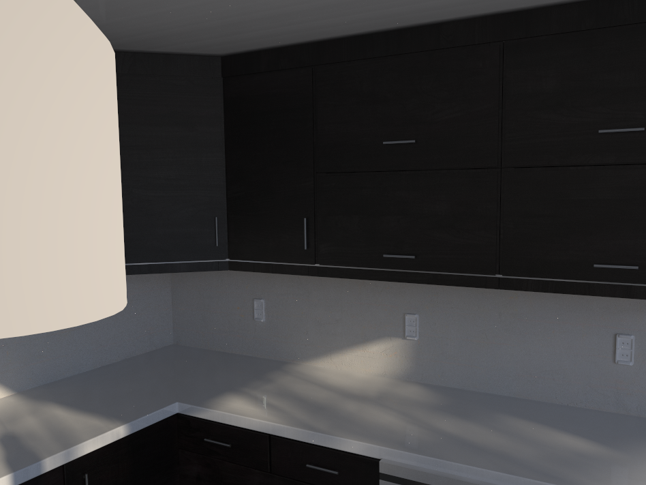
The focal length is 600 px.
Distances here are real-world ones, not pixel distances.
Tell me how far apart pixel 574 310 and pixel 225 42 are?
5.49 ft

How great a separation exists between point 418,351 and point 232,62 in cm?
145

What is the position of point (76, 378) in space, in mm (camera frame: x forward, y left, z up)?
(2717, 1106, -609)

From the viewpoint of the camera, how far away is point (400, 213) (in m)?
2.20

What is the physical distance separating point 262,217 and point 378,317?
675 mm

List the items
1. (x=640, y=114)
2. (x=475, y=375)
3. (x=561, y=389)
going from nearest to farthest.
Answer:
1. (x=640, y=114)
2. (x=561, y=389)
3. (x=475, y=375)

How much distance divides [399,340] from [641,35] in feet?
4.79

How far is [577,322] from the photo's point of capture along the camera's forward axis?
7.33 feet

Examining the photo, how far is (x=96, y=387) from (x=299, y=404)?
91 cm

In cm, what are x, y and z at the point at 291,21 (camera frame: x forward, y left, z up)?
(208, 11, 75)

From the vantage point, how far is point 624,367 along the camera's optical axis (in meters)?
2.16

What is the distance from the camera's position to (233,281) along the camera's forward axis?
10.0 ft

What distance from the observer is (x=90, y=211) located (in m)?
0.23

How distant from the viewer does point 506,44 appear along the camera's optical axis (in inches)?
77.6

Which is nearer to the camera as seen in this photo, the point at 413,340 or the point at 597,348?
the point at 597,348

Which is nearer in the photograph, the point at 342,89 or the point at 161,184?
the point at 342,89

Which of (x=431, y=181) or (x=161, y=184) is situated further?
(x=161, y=184)

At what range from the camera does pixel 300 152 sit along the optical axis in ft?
7.87

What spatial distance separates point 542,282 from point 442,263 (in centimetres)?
35

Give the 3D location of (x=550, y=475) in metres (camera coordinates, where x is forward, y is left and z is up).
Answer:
(1.72, -0.66, -0.67)

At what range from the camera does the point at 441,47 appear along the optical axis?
2.08 metres

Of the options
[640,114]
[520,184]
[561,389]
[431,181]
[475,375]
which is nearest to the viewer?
[640,114]

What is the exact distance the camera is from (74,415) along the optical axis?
2263mm
